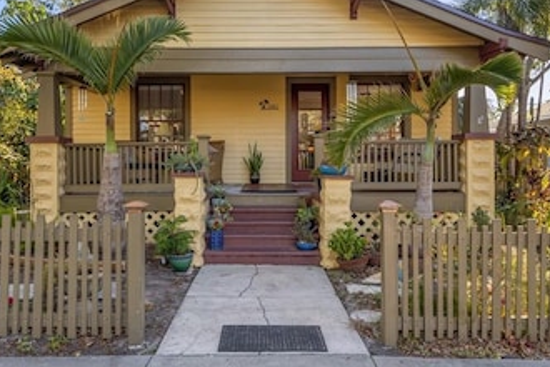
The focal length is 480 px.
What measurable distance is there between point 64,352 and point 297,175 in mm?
7384

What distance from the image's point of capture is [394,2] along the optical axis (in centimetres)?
829

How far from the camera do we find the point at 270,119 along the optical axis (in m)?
11.1

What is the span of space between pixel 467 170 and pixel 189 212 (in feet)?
15.7

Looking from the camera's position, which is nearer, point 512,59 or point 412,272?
point 412,272

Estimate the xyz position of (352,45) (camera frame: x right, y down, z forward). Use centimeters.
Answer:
(142, -254, 871)

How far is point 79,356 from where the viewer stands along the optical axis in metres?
4.43

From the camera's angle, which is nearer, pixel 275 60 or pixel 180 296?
pixel 180 296

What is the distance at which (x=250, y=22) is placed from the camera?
8.71m

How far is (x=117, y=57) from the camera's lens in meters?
6.47

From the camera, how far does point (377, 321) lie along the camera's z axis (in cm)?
530

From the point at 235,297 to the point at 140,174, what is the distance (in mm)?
3524

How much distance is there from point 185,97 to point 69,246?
6640mm

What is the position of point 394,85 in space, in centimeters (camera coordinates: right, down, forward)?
(265, -220, 1066)

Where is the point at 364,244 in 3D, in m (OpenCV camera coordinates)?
(1.35, 0.89, 7.47)

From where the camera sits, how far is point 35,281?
4624 millimetres

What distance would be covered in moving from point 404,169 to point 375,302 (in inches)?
129

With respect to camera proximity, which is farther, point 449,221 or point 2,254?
point 449,221

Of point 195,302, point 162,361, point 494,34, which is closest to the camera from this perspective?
point 162,361

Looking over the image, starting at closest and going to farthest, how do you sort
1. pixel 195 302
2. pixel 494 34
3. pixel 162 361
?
pixel 162 361 < pixel 195 302 < pixel 494 34

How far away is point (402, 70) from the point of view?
8820mm

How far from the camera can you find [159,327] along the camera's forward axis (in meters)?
5.14

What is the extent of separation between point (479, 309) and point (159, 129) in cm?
799
